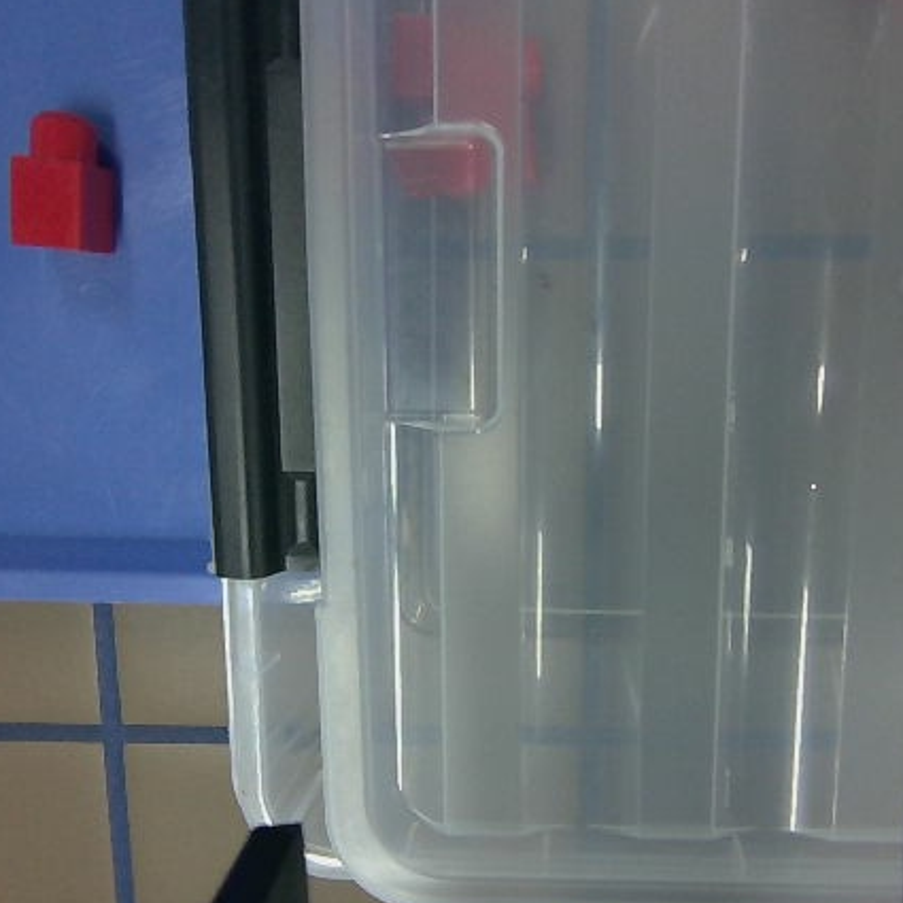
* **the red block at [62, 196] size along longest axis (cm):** 5.8
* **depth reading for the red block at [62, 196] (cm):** 41.5
